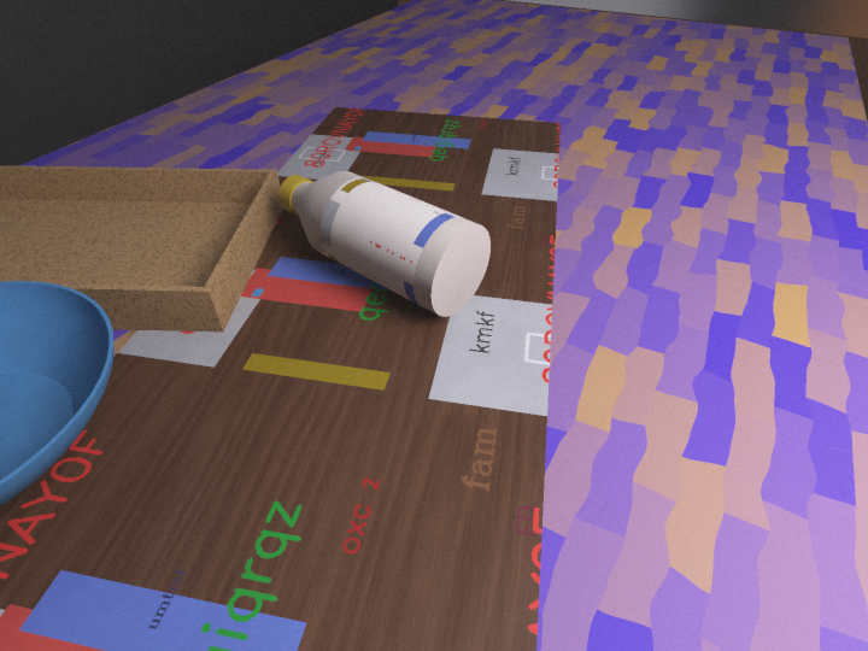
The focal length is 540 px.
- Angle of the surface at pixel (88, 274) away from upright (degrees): 90
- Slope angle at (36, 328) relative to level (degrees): 48
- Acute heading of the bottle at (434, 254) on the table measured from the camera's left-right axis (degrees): 39
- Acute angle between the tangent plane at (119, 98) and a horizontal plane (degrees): 90
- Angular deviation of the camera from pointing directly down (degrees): 48
